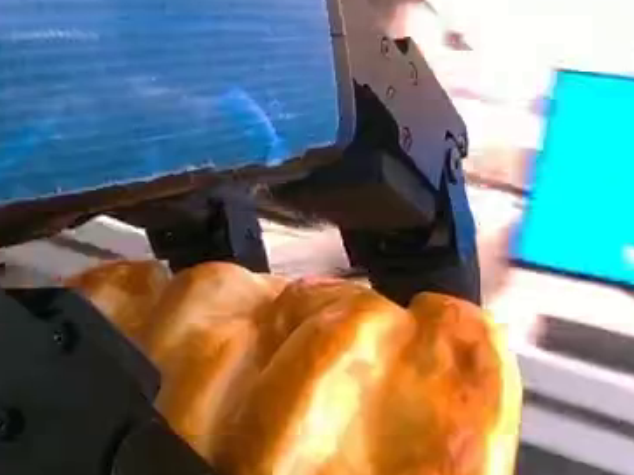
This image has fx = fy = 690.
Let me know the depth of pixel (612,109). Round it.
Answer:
47 in
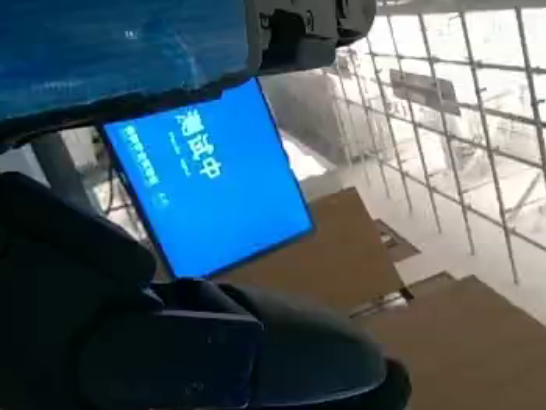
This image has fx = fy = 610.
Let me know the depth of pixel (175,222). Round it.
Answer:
54 in
